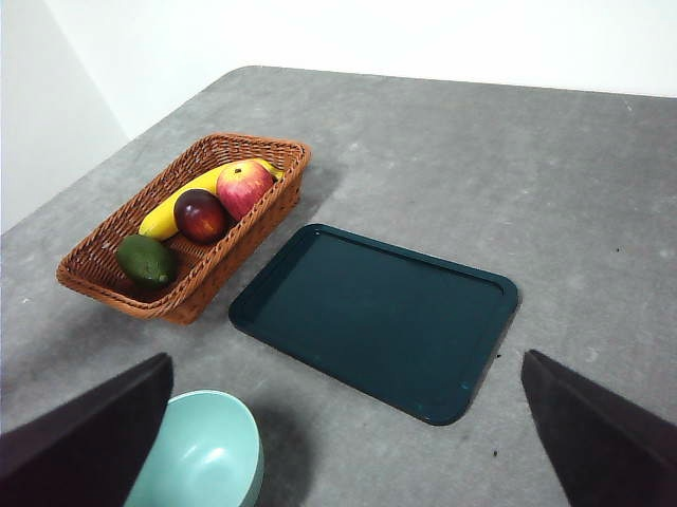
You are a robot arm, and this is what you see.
Q1. Determine whether the dark tray located at (376, 318) is located at a distance greater than 10 inches from the camera. Yes or no?
A1. yes

Q2. How much farther from the camera is point (154, 98) than the wicker basket located at (273, 210)?
A2. 23.9 inches

Q3. Between point (463, 321) and the avocado located at (148, 260), which is nearer the lens?
A3. point (463, 321)

Q4. Quick one: depth of the dark maroon fruit located at (200, 216)?
A4. 22.3 inches

